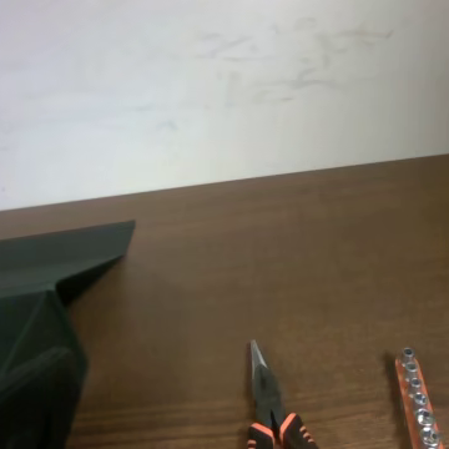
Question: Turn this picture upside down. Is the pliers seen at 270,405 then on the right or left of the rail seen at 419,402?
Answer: Right.

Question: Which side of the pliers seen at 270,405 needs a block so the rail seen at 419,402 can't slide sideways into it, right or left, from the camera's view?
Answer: Right.

